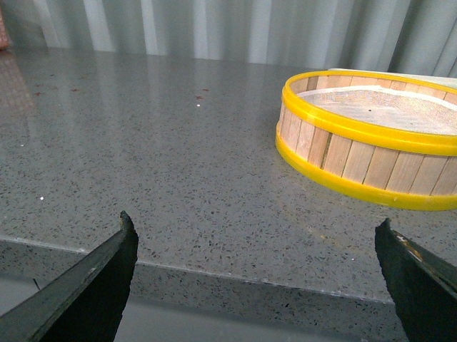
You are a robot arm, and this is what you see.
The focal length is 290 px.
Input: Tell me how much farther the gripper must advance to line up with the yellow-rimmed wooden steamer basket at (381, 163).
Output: The yellow-rimmed wooden steamer basket at (381, 163): 4.8 inches.
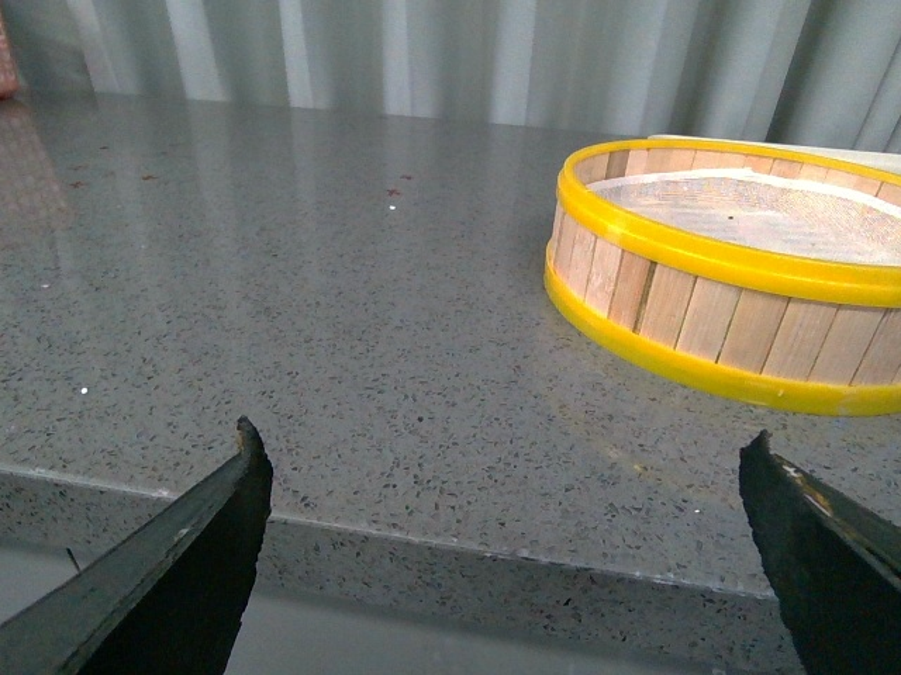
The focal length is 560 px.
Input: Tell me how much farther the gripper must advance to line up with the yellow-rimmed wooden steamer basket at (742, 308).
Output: The yellow-rimmed wooden steamer basket at (742, 308): 4.9 inches.
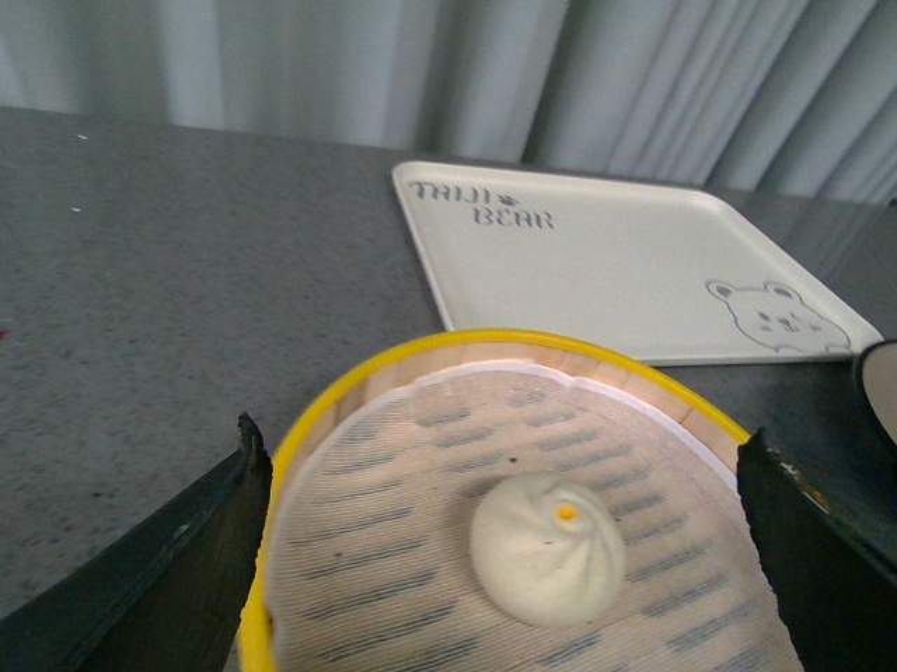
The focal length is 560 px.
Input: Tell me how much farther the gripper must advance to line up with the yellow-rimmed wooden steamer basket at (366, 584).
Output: The yellow-rimmed wooden steamer basket at (366, 584): 2.1 inches.
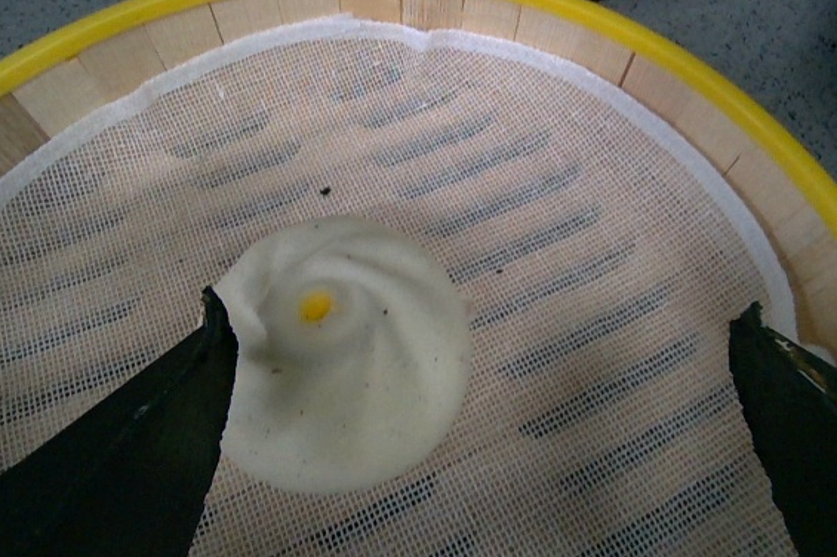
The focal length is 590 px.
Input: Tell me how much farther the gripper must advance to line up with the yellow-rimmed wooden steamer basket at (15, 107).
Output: The yellow-rimmed wooden steamer basket at (15, 107): 2.2 inches.
